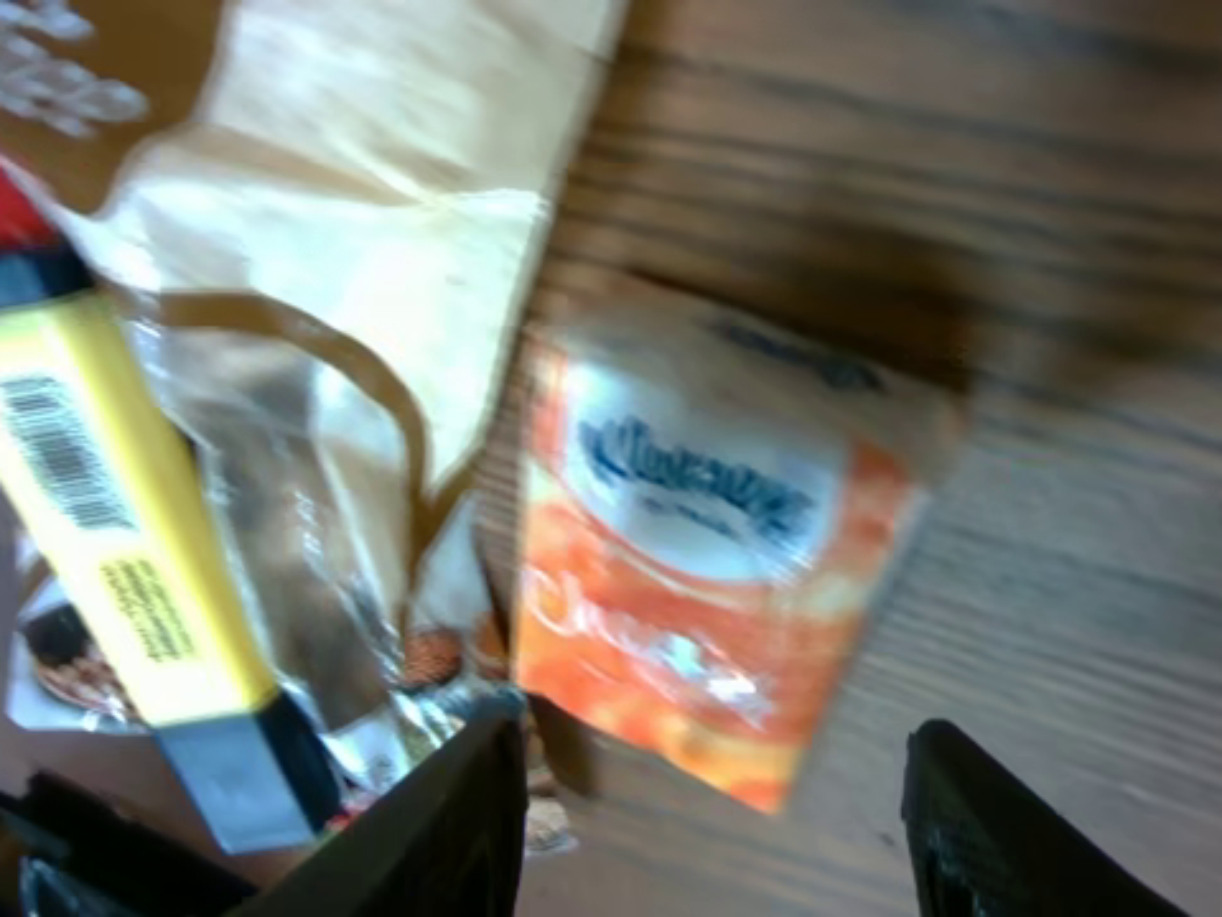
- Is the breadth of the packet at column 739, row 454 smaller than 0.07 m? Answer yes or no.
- Yes
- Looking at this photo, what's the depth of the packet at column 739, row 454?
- 3.8 in
